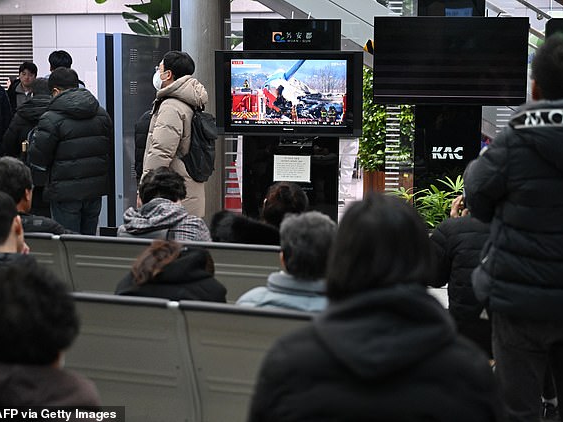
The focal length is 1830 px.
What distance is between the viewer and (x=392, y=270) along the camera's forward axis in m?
3.50

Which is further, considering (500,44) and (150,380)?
(500,44)

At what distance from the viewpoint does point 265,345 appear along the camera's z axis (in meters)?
6.32

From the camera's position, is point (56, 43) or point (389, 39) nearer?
point (389, 39)

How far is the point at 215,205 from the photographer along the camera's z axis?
18956mm

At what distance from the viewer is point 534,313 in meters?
6.27

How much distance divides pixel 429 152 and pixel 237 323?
8305mm

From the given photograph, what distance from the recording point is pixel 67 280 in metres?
9.10

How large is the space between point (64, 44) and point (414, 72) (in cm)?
2099

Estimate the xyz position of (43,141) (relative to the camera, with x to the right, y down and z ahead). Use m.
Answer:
(-1.74, -0.51, 13.41)

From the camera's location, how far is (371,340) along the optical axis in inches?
131

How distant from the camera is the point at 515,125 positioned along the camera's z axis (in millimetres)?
6301

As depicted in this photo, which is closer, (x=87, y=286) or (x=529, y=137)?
(x=529, y=137)

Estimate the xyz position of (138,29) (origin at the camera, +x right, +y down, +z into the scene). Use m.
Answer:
(-1.75, -2.22, 22.38)

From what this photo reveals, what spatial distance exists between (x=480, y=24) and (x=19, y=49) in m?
22.4

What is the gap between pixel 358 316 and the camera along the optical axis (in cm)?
342

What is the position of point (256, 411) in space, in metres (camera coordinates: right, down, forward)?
(-0.05, 0.40, 3.62)

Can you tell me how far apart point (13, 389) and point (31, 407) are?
0.06 metres

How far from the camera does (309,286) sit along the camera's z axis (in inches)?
242

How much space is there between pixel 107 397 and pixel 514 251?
175 cm

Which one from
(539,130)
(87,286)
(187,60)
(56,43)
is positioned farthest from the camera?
(56,43)

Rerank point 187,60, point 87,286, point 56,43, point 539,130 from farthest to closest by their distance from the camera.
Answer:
point 56,43 → point 187,60 → point 87,286 → point 539,130

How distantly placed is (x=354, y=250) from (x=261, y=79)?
1098cm
